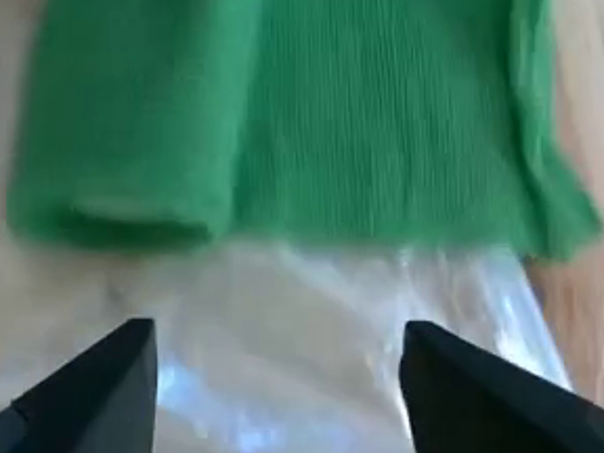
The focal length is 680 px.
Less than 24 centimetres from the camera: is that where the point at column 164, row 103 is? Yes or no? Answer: yes
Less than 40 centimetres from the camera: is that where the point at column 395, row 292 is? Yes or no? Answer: yes
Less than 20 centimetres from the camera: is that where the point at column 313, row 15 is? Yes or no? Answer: yes
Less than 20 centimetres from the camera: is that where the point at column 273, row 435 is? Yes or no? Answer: yes
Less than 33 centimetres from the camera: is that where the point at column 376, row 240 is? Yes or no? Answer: yes
